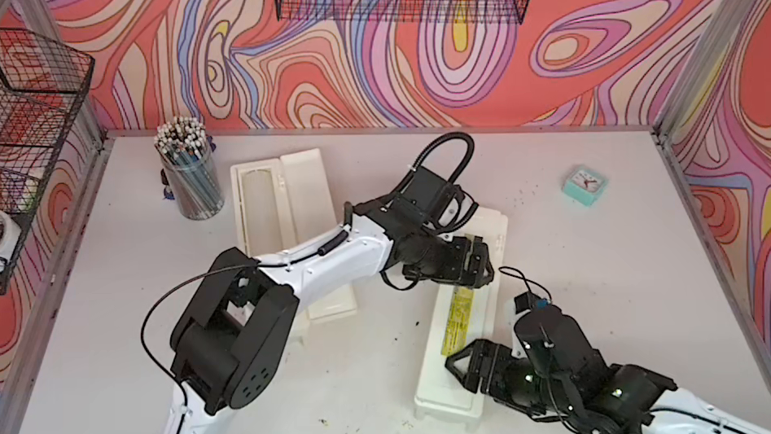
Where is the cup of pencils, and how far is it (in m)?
(184, 146), 0.955 m
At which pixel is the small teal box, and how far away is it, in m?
(584, 186), 1.112 m
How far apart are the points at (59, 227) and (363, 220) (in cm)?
71.0
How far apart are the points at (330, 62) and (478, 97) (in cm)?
31.2
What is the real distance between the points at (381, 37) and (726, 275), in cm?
75.5
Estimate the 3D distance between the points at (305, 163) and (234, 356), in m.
0.57
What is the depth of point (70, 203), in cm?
116.0
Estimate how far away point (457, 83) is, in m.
1.19
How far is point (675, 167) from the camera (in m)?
1.22
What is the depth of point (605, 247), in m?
1.06
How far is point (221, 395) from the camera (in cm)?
54.6
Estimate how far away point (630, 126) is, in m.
1.27
